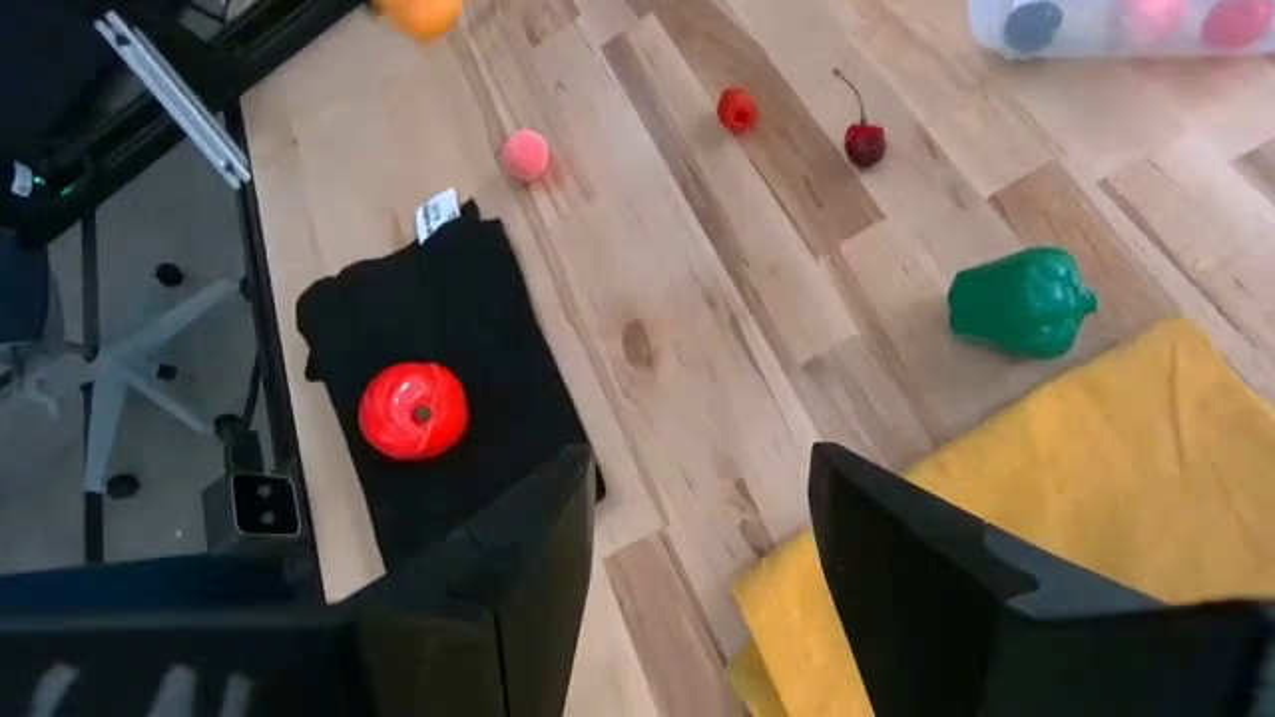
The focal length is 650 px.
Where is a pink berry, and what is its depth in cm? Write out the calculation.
Position in the image: (522, 154)
Endpoints: (525, 128), (525, 184)
Size in the image = 184 - 128 = 56 px
Real size ~ 3.6 cm
Distance = focal length * real size / size in the image = 650 * 3.6 / 56 = 41.8 cm
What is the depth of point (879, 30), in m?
0.380
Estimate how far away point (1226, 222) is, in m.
0.289
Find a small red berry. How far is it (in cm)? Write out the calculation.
Position in the image: (738, 110)
Endpoints: (726, 88), (748, 132)
Size in the image = sqrt((748 - 726)**2 + (132 - 88)**2) = 49 px
Real size ~ 2.9 cm
Distance = focal length * real size / size in the image = 650 * 2.9 / 49 = 38.5 cm
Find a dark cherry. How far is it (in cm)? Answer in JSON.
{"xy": [863, 142], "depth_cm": 34.9}
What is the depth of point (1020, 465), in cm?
28.2
